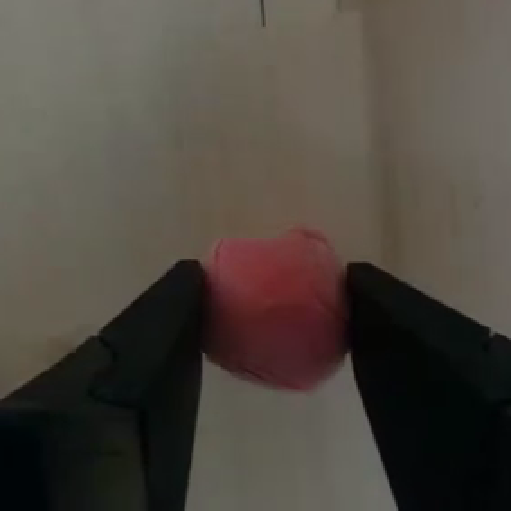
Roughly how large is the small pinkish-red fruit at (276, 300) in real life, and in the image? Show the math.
Real size ≈ 2.4 cm
Opposite edges: (275, 238), (278, 388)
Apparent size = √((278 − 275)² + (388 − 238)²) = 150 px
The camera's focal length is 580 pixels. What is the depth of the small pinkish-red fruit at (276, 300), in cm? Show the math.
Depth = focal length × real size / apparent size = 580 × 2.4 / 150 = 9.3 cm
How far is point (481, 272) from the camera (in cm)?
13.1
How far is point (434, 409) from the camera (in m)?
0.070
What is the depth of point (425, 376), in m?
0.072
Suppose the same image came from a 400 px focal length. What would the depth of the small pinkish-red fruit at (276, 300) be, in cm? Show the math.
Depth = focal length × real size / apparent size = 400 × 2.4 / 150 = 6.4 cm
